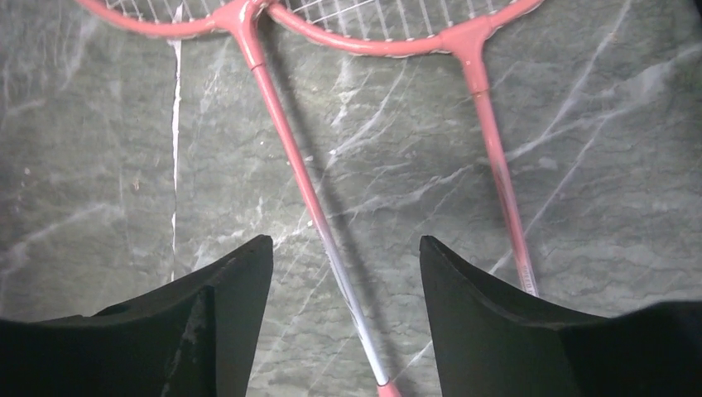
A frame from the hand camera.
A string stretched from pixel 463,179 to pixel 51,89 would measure 24.0 cm.
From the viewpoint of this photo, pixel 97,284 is 23.9 cm away.
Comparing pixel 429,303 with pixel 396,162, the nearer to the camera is pixel 429,303.
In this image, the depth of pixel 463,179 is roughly 18.6 cm.
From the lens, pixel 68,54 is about 20.0 cm away.
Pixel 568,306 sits 19.5 cm from the camera.
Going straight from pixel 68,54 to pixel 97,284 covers 14.5 cm.
